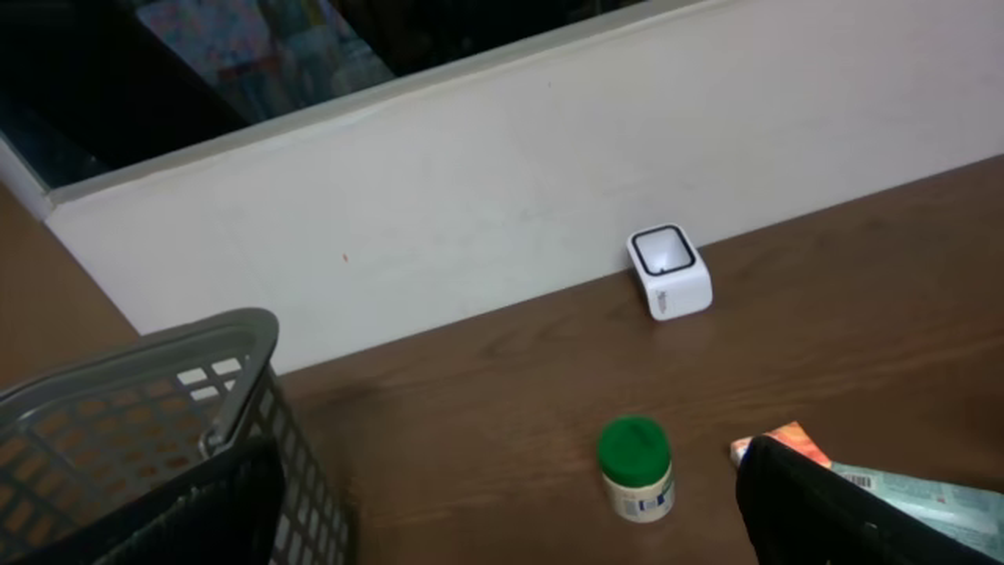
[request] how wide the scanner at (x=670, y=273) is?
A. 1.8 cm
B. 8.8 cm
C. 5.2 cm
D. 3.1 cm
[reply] B
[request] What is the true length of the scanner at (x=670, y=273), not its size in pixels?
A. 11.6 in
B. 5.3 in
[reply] B
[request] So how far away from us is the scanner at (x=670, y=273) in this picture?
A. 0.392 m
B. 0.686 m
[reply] B
